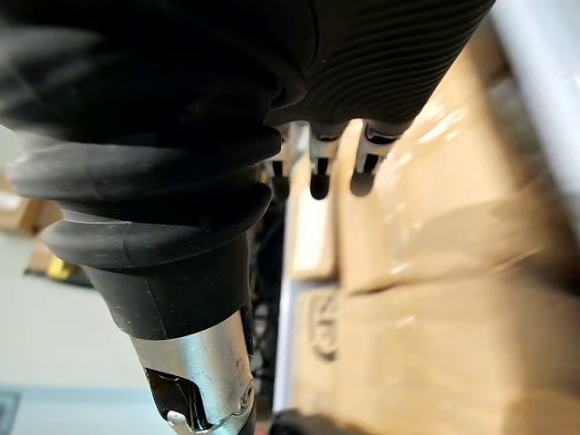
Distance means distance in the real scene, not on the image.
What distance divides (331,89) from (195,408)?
0.104 m

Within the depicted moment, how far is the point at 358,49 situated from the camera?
6.0 cm

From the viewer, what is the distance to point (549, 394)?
13.1 centimetres

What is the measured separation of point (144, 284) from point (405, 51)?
81 mm

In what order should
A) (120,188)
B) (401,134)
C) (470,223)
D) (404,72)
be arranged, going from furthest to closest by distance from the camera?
(470,223)
(401,134)
(404,72)
(120,188)

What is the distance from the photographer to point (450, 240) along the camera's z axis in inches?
7.14

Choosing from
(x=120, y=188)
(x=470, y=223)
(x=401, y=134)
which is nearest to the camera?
(x=120, y=188)

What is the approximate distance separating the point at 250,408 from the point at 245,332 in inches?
1.52

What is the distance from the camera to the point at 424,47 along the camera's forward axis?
0.061 m

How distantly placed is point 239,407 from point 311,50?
0.365ft

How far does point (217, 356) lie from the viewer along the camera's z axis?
8.3 centimetres

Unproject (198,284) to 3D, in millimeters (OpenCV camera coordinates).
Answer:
(-21, 14, 69)

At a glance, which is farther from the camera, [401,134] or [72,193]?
[401,134]

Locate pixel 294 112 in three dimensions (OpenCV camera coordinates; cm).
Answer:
(0.4, -3.6, 8.5)

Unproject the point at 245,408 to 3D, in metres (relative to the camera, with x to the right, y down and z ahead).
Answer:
(-0.014, 0.067, 0.101)

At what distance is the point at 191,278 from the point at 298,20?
5.9cm

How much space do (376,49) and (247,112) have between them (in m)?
0.032

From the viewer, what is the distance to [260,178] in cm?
7.9

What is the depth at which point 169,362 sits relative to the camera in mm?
79

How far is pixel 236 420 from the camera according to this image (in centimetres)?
9.9

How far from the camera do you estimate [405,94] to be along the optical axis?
78 millimetres

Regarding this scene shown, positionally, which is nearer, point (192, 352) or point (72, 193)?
point (72, 193)

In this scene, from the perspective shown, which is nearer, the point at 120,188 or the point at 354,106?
the point at 120,188
